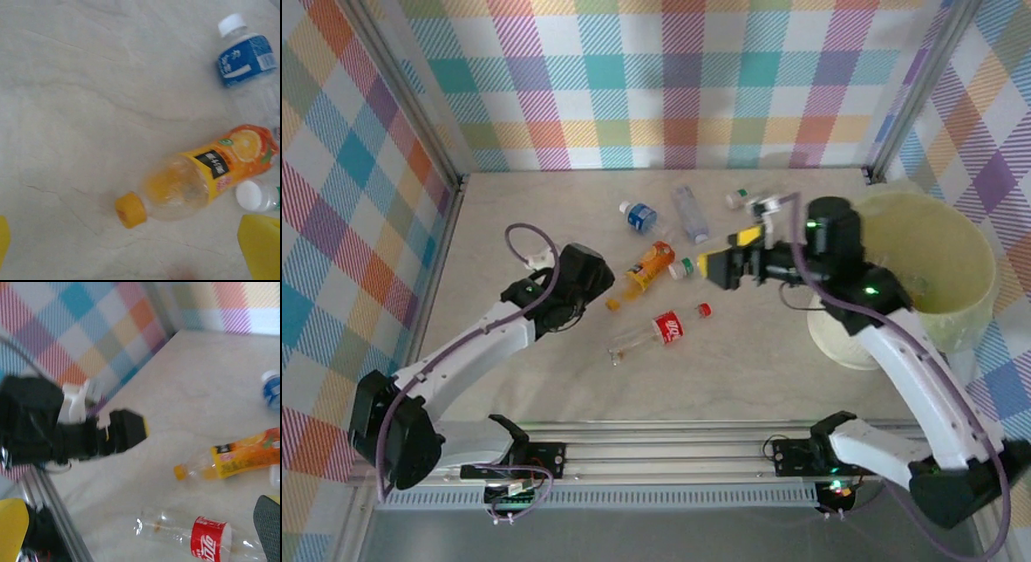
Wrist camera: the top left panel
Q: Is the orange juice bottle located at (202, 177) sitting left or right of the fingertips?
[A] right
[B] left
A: [A]
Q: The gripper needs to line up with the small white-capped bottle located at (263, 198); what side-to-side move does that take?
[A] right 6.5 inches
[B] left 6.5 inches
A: [A]
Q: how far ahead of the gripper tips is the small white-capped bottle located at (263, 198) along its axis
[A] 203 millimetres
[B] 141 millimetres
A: [B]
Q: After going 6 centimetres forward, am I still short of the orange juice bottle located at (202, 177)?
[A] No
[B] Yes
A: [B]
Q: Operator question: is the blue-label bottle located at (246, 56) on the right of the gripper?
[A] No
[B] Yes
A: [B]
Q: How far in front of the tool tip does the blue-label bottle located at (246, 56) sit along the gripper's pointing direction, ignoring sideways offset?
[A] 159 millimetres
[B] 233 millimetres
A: [B]
